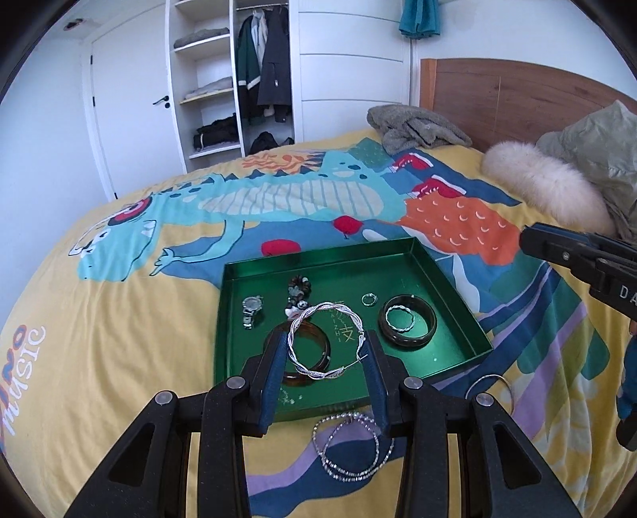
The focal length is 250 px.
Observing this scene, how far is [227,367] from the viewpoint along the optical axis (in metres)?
0.247

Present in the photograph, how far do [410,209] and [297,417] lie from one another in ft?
1.473

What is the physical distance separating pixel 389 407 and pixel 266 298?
280 millimetres

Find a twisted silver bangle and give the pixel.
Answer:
(325, 345)

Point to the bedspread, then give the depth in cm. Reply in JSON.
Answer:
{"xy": [120, 339], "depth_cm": 26.1}

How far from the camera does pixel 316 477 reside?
16.2cm

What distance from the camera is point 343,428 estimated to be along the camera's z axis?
0.201 meters

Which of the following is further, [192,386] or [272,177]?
[272,177]

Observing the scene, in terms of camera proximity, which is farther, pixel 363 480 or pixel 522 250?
pixel 363 480

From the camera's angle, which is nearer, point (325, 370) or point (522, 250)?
point (522, 250)

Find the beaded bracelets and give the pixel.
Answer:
[350, 446]

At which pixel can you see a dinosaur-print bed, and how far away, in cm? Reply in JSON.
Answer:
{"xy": [120, 319], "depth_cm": 28.8}

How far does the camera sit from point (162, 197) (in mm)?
652

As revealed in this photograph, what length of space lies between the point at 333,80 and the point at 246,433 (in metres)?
1.537

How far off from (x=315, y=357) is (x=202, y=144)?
1611 millimetres

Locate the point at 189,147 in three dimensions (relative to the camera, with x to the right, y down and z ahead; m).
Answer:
(-0.867, -0.797, 1.259)

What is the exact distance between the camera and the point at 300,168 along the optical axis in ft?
2.370

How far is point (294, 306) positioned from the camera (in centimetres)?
30.5

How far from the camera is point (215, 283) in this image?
34.8cm

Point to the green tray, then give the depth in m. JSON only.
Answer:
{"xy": [454, 298], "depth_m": 0.291}

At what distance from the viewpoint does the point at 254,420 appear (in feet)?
0.198

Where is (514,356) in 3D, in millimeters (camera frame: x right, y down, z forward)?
(239, 106, 225)
